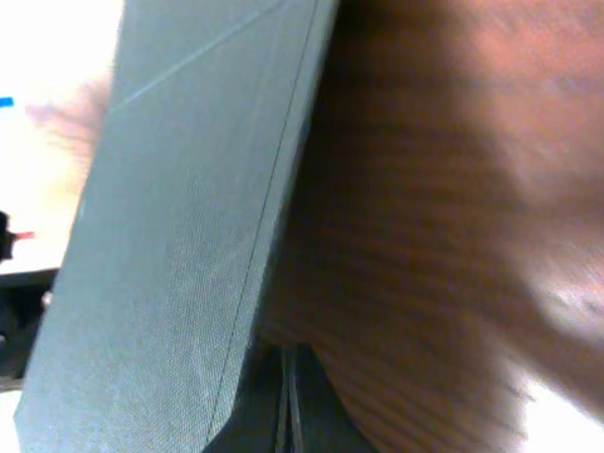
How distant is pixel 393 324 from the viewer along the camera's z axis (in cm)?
11.3

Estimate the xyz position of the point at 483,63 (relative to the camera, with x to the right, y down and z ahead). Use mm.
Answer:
(38, -34, 86)

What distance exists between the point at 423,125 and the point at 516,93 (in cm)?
2.1

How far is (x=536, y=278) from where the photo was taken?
8.4 centimetres

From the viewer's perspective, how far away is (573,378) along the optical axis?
0.264 feet

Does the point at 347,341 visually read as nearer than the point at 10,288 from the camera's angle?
Yes

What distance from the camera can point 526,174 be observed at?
0.271ft

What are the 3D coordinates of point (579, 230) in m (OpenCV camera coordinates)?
(0.051, 0.001, 0.077)

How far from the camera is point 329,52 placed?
119 mm

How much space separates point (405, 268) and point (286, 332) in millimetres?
62

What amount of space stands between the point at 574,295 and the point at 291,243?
85 mm

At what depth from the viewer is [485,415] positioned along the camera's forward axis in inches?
3.75

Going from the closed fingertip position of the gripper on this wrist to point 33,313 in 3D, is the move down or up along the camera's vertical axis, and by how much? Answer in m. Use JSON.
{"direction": "down", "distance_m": 0.023}

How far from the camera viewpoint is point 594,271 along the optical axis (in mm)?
76

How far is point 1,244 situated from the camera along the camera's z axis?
29.1 cm

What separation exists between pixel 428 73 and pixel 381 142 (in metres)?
0.020

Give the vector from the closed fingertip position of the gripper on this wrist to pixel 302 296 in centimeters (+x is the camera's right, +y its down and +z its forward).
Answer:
(0.5, -1.0, 4.7)

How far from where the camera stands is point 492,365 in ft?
0.304

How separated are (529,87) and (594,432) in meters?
0.067

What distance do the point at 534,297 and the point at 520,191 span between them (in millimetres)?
22

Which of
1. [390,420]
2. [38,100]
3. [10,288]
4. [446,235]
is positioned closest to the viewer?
[446,235]

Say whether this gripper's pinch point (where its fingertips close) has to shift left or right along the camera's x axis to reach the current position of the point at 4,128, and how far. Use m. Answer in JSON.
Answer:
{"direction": "left", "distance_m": 0.684}

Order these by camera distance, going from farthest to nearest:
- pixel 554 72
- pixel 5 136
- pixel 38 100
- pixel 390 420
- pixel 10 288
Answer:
pixel 5 136 → pixel 38 100 → pixel 10 288 → pixel 390 420 → pixel 554 72

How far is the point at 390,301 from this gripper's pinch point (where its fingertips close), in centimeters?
3.7

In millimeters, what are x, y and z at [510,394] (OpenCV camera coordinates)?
(45, 37, 90)

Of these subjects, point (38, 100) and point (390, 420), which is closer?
point (390, 420)
